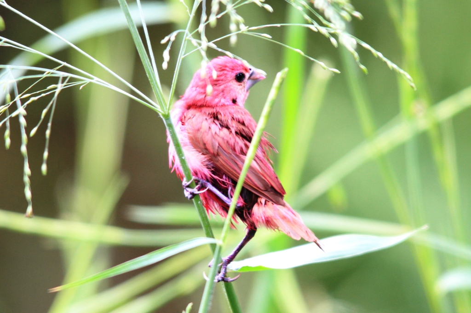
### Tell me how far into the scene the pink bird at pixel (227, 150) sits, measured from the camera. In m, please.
The pink bird at pixel (227, 150) sits about 0.356m away.

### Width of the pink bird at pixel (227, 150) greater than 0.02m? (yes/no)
Yes

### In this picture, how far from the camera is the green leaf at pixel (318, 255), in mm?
Looks like 314mm.

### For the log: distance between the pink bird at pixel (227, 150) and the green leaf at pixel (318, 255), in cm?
Best guess: 7.4cm.

